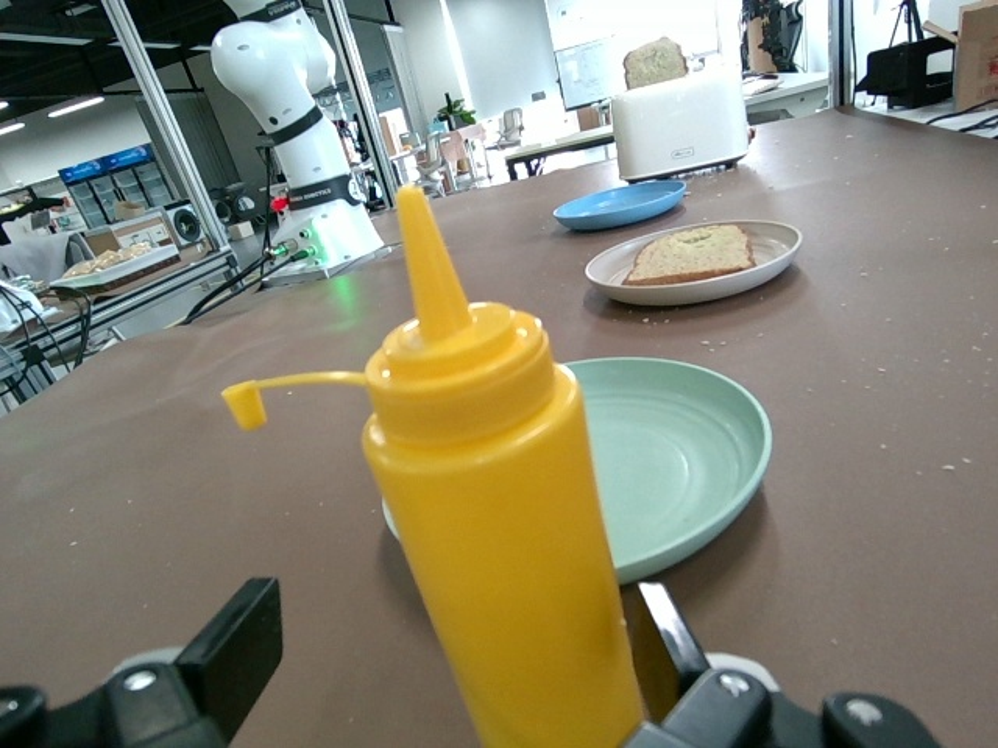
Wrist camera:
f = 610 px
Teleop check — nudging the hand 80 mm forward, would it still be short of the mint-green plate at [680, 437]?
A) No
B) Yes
B) Yes

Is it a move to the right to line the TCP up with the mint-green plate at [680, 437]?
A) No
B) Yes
B) Yes

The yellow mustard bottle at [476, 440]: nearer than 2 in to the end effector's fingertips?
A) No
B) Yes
A) No

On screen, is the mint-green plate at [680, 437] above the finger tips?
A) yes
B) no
A) yes

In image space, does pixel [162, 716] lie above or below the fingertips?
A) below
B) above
A) below

